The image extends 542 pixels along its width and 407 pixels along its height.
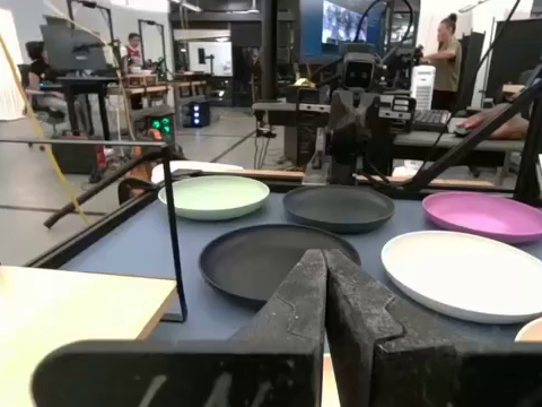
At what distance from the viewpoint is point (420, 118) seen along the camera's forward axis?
4.161 ft

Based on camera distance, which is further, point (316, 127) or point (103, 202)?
point (103, 202)

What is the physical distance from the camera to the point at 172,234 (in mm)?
337

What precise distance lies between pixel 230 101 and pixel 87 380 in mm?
5558

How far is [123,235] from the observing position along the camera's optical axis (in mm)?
566

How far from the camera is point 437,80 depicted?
11.092 feet

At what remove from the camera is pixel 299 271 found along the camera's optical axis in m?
0.09

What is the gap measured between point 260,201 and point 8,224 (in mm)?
2914

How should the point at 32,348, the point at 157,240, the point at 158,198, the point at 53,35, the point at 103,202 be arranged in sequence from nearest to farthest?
the point at 32,348 → the point at 157,240 → the point at 158,198 → the point at 103,202 → the point at 53,35

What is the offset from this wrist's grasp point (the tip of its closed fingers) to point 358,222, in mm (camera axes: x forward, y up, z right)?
(441, -8, 117)

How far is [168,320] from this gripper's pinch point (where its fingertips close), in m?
0.30

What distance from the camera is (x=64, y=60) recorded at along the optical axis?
4.00 m

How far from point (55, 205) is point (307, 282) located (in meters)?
3.61

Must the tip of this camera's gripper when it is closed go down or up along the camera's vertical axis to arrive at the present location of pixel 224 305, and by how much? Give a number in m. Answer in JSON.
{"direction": "down", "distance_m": 0.089}

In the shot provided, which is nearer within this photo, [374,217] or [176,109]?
[374,217]

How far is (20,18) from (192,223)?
5909 mm

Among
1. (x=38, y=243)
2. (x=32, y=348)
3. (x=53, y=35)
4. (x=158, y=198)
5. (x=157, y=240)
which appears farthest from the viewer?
(x=53, y=35)

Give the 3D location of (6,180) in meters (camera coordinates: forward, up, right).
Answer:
(3.798, 0.233, -2.666)

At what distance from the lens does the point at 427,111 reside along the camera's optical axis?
146.3cm

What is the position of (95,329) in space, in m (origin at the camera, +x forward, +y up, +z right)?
(0.287, -0.098, -0.136)

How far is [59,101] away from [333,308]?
511.3 centimetres

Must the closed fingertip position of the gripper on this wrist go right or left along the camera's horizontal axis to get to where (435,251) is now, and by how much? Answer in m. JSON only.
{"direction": "right", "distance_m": 0.210}

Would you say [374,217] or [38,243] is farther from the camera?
[38,243]

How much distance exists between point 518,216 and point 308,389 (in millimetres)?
708

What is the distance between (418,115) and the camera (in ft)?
4.27

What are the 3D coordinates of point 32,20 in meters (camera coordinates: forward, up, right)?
(5.068, 2.454, -3.208)

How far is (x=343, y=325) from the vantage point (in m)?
0.08
